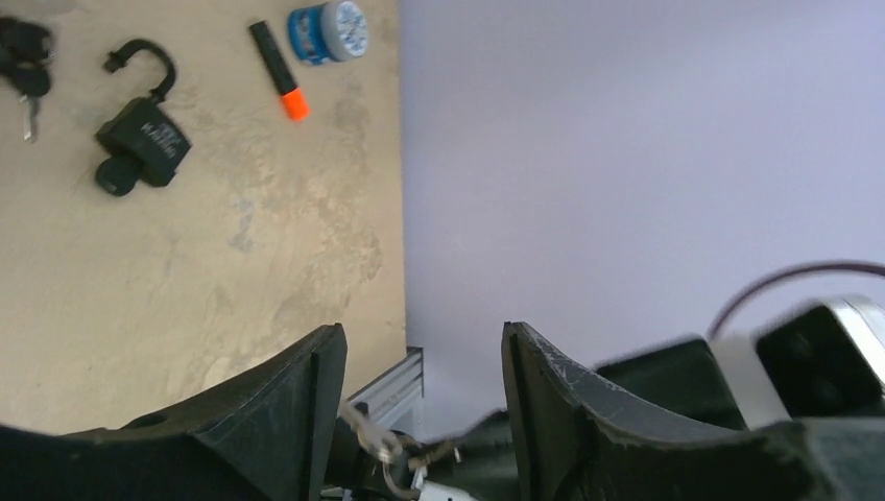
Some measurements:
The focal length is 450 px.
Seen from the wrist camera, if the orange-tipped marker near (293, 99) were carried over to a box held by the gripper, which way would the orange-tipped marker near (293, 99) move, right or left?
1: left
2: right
2
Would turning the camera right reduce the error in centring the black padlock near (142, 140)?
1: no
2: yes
1
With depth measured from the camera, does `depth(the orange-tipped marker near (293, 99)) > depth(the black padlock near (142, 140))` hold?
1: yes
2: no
1
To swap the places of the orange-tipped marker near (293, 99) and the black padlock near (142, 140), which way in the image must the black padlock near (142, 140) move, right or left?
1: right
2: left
1
